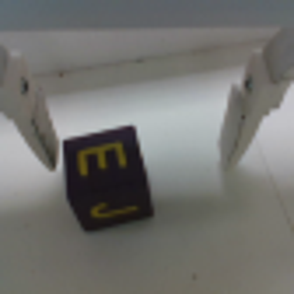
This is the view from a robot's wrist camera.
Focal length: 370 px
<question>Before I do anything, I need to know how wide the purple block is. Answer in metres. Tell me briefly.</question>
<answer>I'd estimate 0.031 metres.</answer>
